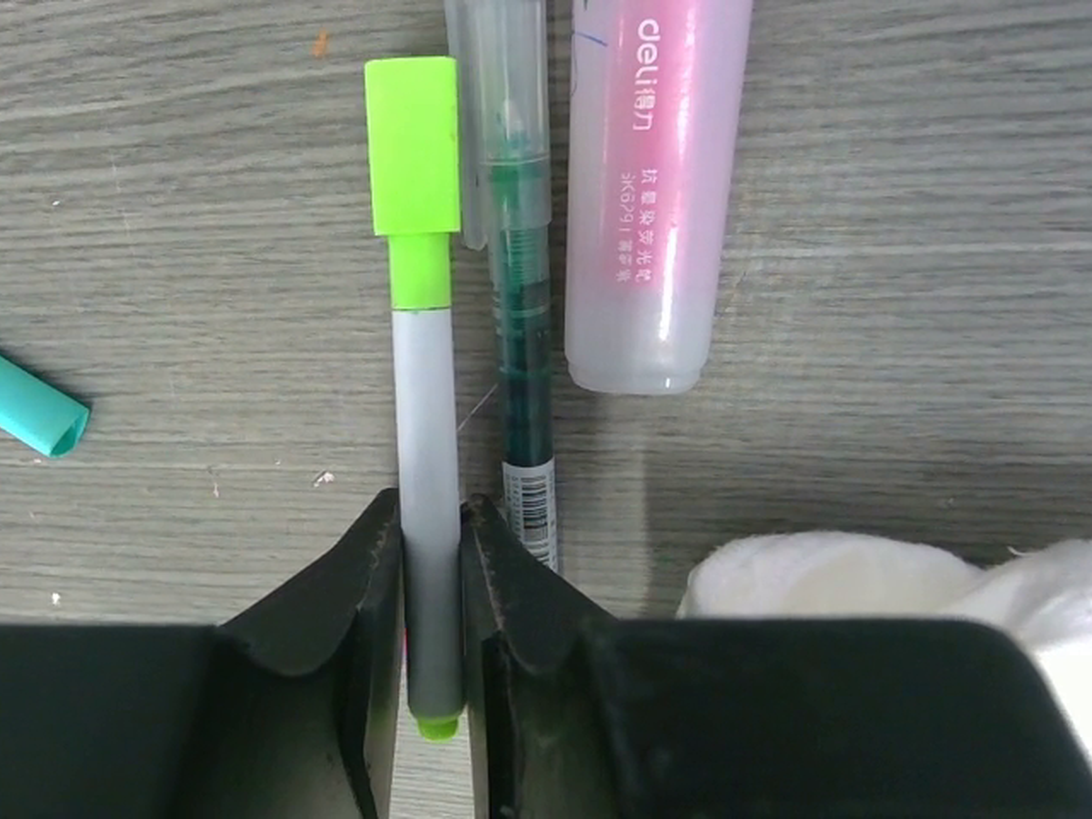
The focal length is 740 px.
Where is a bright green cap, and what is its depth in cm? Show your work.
Pixel: (413, 81)
Edge pixels: (410, 58), (418, 309)
Size in pixels = √((418 - 410)² + (309 - 58)²) = 251 px
Physical size ≈ 3.3 cm
Depth = focal length · physical size / size in pixels = 740 · 3.3 / 251 = 9.7 cm
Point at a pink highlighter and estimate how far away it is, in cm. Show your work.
Pixel: (661, 50)
Edge pixels: (570, 194), (727, 198)
Size in pixels = √((727 - 570)² + (198 - 194)²) = 157 px
Physical size ≈ 2.2 cm
Depth = focal length · physical size / size in pixels = 740 · 2.2 / 157 = 10.4 cm
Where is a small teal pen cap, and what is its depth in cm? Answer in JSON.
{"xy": [7, 396], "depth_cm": 14.9}
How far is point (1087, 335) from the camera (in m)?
0.117
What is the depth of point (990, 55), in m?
0.103
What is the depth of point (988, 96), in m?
0.105
